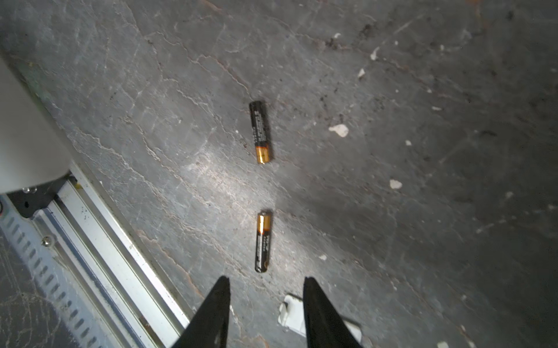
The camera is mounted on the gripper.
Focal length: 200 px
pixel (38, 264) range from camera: 8.4 inches.
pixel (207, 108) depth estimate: 6.4 inches.
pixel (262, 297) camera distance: 6.4 inches.
